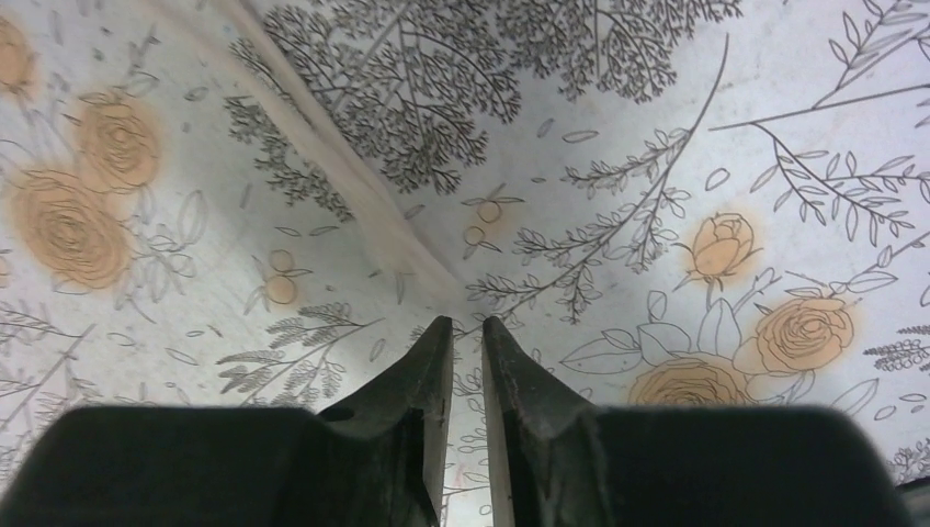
What's the distance between the gripper's fingertips and the pale fringe at x=401, y=257? (in cm) Answer in a sentence.
I estimate 3.0 cm.
